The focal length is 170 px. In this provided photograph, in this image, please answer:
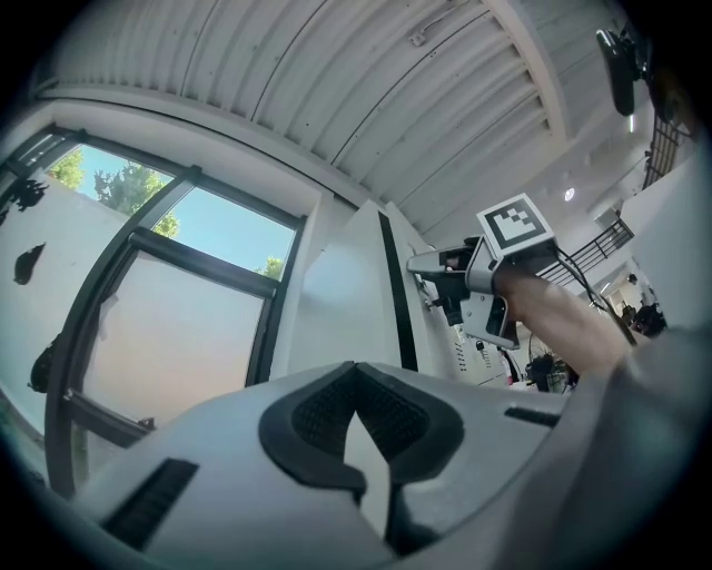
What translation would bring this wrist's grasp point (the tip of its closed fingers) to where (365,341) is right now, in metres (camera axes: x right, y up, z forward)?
(0.008, -0.033, 0.130)

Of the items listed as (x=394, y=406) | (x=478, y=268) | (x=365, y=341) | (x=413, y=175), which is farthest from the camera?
(x=413, y=175)

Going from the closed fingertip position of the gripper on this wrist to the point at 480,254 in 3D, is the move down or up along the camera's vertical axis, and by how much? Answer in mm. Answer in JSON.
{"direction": "up", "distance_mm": 83}

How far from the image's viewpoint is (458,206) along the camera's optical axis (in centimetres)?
149.2

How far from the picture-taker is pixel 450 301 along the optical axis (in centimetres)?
23.6

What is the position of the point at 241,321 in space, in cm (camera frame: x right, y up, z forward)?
(-55.8, -19.2, 73.5)

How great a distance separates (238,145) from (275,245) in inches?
29.98

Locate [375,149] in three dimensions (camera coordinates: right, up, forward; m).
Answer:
(0.163, 1.041, 1.114)

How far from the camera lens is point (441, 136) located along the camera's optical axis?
0.978 meters

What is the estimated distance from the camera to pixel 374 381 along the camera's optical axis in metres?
0.086

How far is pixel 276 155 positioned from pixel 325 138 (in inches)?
15.37

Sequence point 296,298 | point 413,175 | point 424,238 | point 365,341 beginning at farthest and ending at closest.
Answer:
point 424,238, point 413,175, point 296,298, point 365,341

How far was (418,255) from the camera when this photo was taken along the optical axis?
0.238 meters

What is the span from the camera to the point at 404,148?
3.590 ft

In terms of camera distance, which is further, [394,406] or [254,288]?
[254,288]

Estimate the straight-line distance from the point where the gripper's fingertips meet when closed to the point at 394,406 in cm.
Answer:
4.2

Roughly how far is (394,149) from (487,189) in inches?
38.39

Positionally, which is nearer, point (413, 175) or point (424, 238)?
point (413, 175)

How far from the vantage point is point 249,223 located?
40.60 inches

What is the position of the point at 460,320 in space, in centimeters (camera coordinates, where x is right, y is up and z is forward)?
(15.9, -5.7, 22.7)

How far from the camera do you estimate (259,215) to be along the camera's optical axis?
1112 millimetres

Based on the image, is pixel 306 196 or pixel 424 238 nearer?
pixel 306 196

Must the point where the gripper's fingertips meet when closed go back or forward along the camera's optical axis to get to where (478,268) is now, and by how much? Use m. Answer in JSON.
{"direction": "forward", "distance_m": 0.041}

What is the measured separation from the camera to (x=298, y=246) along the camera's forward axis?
3.502 ft

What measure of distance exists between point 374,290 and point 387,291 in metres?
0.022

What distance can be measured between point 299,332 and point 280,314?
0.367 meters

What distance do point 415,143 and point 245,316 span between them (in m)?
1.655
